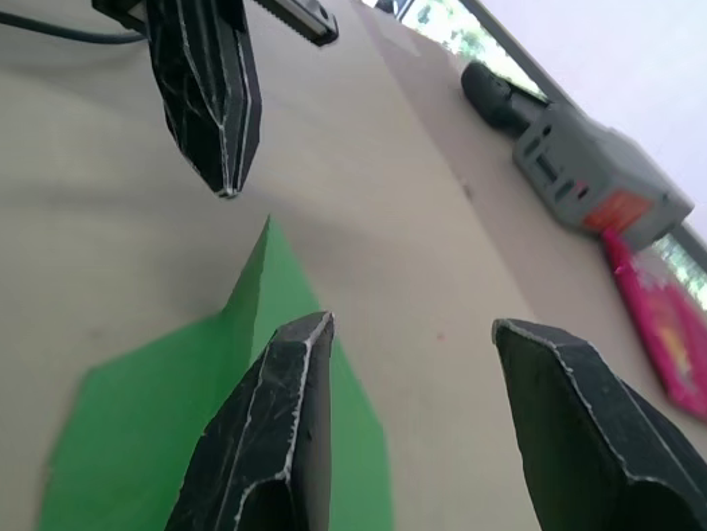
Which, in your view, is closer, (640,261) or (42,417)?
(42,417)

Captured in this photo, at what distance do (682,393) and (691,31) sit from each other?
0.602 meters

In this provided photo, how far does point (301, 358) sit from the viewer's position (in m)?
0.077

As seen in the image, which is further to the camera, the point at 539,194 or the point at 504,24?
the point at 504,24

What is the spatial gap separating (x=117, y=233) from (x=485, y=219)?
273 millimetres

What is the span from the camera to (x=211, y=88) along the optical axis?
157mm

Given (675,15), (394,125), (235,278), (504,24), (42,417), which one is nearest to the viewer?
(42,417)

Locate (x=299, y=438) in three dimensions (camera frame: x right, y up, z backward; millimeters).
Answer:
(-7, -21, -65)

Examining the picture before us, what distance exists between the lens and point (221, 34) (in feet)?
0.556

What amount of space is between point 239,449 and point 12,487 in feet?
0.349

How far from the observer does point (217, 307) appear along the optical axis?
199 mm

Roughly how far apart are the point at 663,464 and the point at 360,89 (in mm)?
403

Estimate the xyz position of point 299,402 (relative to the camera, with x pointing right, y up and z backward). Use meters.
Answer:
(-0.007, -0.018, -0.069)

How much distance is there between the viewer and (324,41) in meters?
0.221

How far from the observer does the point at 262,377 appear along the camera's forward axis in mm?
75

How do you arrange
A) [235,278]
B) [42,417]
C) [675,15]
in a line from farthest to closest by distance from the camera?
[675,15], [235,278], [42,417]

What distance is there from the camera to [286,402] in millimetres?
69

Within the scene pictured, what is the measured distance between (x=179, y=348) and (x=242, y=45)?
10.3 cm

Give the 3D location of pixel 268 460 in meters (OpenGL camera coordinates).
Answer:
(-0.010, -0.023, -0.061)

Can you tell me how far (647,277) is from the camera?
475 mm

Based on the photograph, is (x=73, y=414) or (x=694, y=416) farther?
(x=694, y=416)

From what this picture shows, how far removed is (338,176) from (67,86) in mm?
143

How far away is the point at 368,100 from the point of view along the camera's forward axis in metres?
0.420
